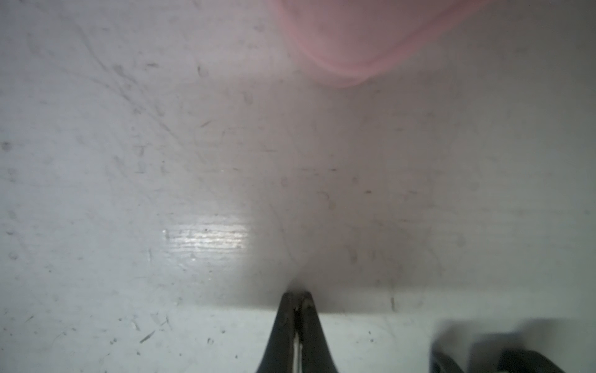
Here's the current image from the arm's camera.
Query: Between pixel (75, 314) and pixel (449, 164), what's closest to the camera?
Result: Pixel (449, 164).
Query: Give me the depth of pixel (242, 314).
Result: Around 99 mm.
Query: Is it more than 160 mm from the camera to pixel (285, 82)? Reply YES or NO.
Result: NO.
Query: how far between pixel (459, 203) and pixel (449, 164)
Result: Around 16 mm.
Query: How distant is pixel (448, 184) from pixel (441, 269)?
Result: Around 36 mm.
